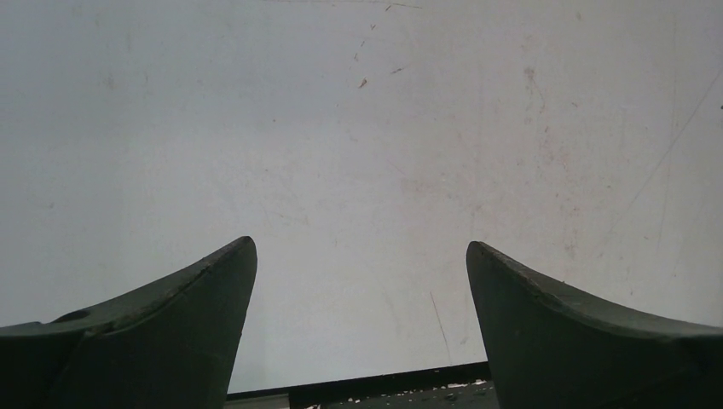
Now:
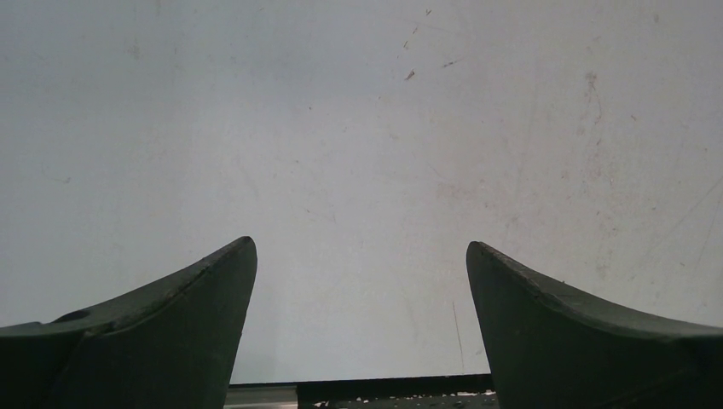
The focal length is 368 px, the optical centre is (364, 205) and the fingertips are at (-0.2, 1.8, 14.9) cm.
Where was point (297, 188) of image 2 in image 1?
[269, 195]
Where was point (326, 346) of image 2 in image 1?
[312, 348]
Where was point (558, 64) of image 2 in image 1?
[497, 62]
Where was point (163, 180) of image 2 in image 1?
[142, 197]
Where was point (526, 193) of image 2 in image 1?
[486, 182]
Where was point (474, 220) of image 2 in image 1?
[440, 211]
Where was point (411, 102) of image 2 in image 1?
[367, 107]
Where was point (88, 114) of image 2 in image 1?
[68, 142]
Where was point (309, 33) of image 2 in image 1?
[267, 54]
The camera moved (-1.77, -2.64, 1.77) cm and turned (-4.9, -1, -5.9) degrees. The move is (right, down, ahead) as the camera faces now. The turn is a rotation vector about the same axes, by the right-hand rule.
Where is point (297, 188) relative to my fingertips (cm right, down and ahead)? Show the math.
Same point in image 1: (269, 195)
Lens distortion: small
Corrected for the turn = (269, 195) rotated by (4.9, 1, 5.9) degrees = (278, 154)
Shift in y = 154 − 188 = -34 px
Pixels from centre = 154 − 205 = -51 px
Depth = (focal length × move down − pixels from centre × move ahead) ÷ shift = (368 × (-2.64) − (-51) × 1.77) ÷ (-34) = (-971.52 − (-90.27)) ÷ (-34) = -881.25 ÷ (-34) = 25.9 cm
Right of the camera = (x − centre x) × depth ÷ focal length = (297 − 364) × 25.9 ÷ 368 = -4.7 cm
Down from the camera = (y − centre y) × depth ÷ focal length = (188 − 205) × 25.9 ÷ 368 = -1.2 cm
From the fingertips = (right, down, depth) − fingertips = (-4.7, -1.2, 25.9) − (-0.2, 1.8, 14.9) = (-4.5, -3.0, 11.0) cm
Between the fingers? no
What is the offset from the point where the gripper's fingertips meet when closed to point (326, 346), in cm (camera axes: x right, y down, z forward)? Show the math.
Same point in image 1: (312, 348)
Lens distortion: small
Corrected for the turn = (312, 348) rotated by (4.9, 1, 5.9) degrees = (308, 307)
Shift in y = 307 − 346 = -39 px
Pixels from centre = 307 − 205 = 102 px
Depth = (focal length × move down − pixels from centre × move ahead) ÷ shift = (368 × (-2.64) − 102 × 1.77) ÷ (-39) = (-971.52 − 180.54) ÷ (-39) = -1152.06 ÷ (-39) = 29.5 cm
Right of the camera = (x − centre x) × depth ÷ focal length = (326 − 364) × 29.5 ÷ 368 = -3.0 cm
Down from the camera = (y − centre y) × depth ÷ focal length = (346 − 205) × 29.5 ÷ 368 = 11.3 cm
From the fingertips = (right, down, depth) − fingertips = (-3.0, 11.3, 29.5) − (-0.2, 1.8, 14.9) = (-2.8, 9.5, 14.6) cm
Between the fingers? no
